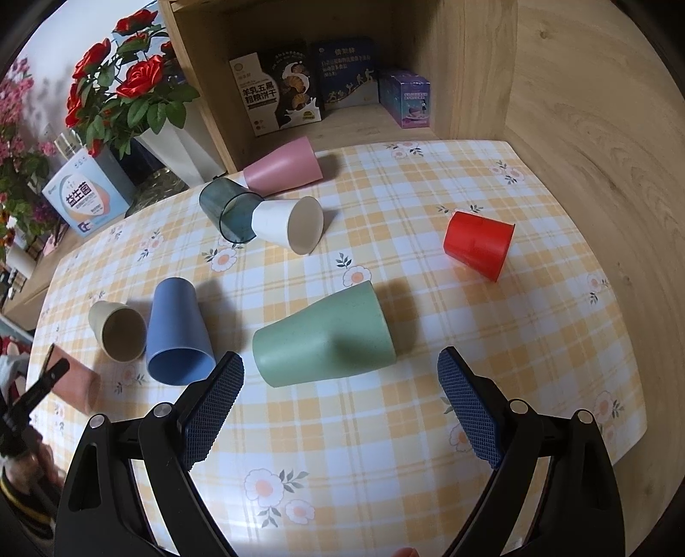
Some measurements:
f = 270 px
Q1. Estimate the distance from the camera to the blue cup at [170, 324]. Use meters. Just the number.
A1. 0.204

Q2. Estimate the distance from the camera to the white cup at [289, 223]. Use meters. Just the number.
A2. 0.261

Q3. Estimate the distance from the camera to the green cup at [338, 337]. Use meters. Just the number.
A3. 0.181

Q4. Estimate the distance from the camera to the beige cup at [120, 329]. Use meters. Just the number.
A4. 0.258

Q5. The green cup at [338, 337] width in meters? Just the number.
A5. 0.059

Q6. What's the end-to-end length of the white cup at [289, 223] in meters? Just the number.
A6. 0.082

